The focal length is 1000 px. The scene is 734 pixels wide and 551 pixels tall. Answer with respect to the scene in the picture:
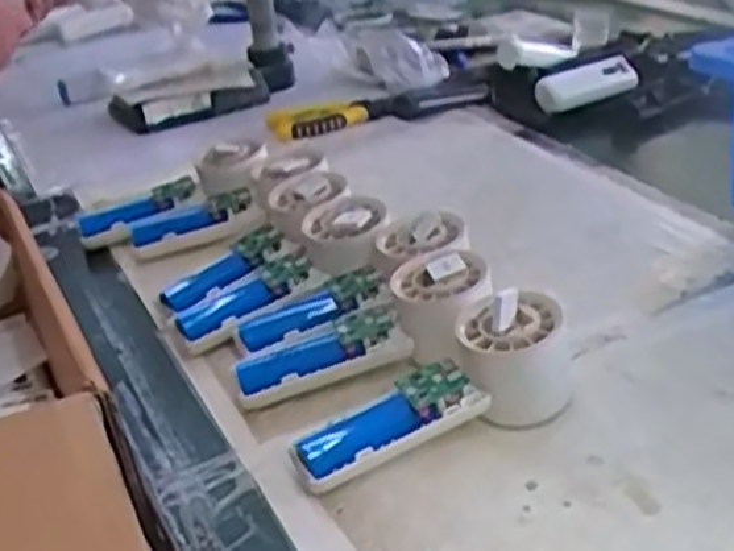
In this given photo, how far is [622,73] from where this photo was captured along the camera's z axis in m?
0.93

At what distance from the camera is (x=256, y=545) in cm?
46.7

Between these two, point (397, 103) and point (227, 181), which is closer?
point (227, 181)

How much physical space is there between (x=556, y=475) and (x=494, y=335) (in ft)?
0.25

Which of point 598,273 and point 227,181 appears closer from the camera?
point 598,273

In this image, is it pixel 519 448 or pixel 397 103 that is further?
pixel 397 103

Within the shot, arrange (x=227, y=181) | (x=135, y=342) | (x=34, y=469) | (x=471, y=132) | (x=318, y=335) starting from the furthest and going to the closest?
1. (x=471, y=132)
2. (x=227, y=181)
3. (x=135, y=342)
4. (x=318, y=335)
5. (x=34, y=469)

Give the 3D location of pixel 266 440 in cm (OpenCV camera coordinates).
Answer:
(-5.3, 8.8, 53.4)

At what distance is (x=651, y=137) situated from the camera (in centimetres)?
91.5

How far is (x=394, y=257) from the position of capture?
607 mm

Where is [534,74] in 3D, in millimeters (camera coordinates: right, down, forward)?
(162, -195, 961)

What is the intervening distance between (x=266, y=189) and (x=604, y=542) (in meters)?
0.37

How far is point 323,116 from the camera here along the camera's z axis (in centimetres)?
93.4

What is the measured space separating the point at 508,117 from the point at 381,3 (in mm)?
512

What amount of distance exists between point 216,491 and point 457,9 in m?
0.93

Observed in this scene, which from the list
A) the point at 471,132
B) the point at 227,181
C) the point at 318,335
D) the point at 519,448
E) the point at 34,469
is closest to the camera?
the point at 34,469

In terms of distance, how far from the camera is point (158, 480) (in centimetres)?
51.3

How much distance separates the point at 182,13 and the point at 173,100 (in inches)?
3.37

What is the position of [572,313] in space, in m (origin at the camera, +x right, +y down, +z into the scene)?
(0.126, 0.023, 0.605)

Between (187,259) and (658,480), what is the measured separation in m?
0.38

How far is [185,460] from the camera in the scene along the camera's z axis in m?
0.53

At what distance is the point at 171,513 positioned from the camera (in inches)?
19.33

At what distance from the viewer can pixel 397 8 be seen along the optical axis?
1.36 metres
